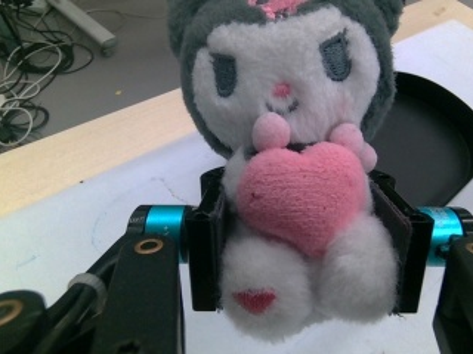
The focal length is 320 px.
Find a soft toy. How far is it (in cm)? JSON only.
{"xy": [286, 59], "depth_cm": 6.4}
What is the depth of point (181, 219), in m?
0.08
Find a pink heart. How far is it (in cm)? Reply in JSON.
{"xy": [300, 188], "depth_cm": 5.9}
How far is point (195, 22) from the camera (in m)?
0.07
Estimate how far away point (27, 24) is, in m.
1.43
